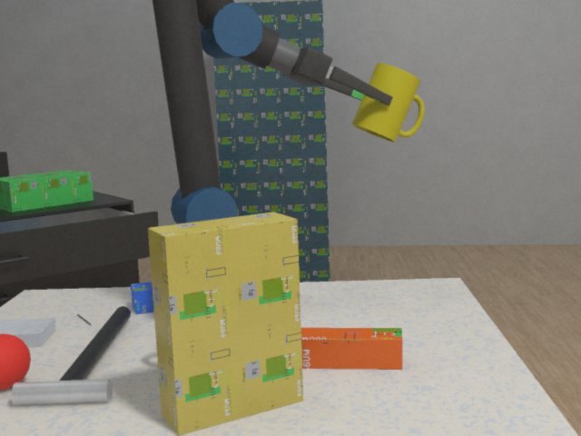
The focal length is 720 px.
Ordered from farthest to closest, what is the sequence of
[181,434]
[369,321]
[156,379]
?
[369,321], [156,379], [181,434]

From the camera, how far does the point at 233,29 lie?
1.05m

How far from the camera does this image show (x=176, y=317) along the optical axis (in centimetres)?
74.3

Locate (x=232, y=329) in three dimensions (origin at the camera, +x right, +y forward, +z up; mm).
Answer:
(-62, 776, -120)

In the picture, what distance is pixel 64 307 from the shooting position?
1240 mm

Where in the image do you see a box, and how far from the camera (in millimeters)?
(226, 318), 770 millimeters

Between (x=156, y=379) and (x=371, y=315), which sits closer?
(x=156, y=379)

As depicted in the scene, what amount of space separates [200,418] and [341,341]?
0.22 metres

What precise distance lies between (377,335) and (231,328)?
0.23 m

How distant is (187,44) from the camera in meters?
0.98

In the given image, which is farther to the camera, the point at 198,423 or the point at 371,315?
the point at 371,315

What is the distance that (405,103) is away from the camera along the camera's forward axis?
1127 mm

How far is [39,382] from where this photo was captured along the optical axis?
854 millimetres

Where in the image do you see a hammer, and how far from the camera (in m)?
[76, 373], 0.885 m

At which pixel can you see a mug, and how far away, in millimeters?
(398, 107), 1122 millimeters

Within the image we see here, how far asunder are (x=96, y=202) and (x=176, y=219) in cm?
110.1

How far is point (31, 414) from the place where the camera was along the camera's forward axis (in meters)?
0.83

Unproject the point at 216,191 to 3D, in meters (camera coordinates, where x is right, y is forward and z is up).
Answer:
(-0.104, 1.018, 0.038)

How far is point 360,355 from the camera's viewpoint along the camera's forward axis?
0.92 m

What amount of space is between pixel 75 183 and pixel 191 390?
4.729 ft
